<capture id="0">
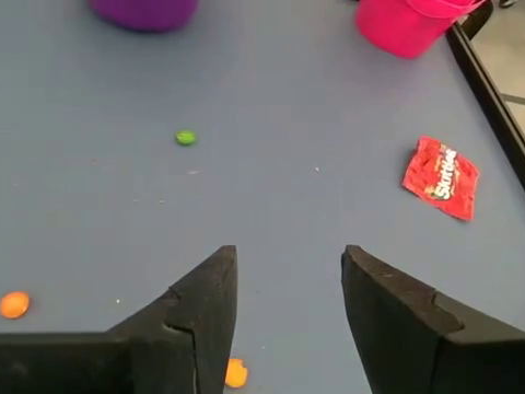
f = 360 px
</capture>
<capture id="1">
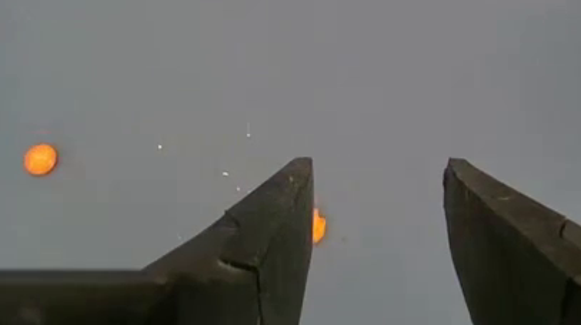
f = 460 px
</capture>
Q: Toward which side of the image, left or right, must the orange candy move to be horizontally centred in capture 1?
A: Right
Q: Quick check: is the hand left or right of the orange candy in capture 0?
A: Right
